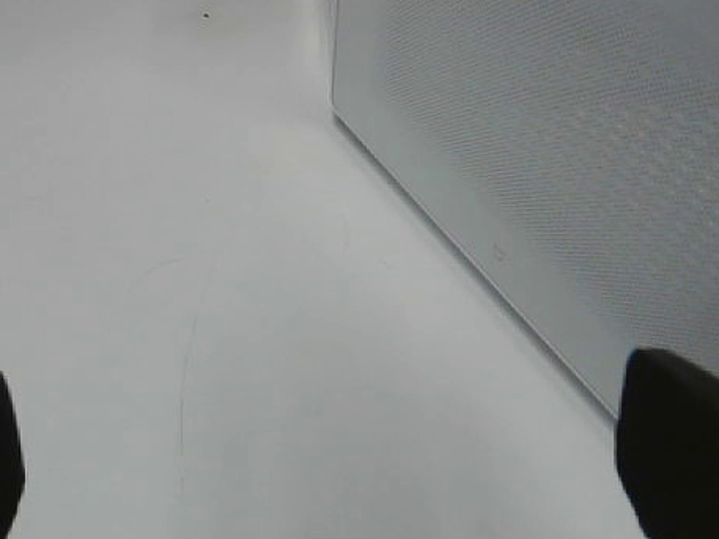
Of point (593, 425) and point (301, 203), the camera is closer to point (593, 425).
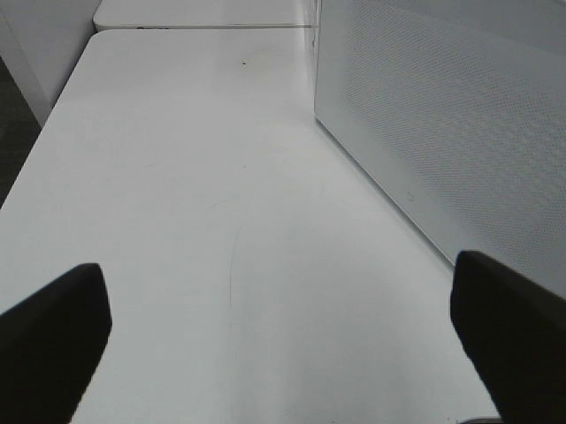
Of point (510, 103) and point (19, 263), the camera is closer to point (510, 103).
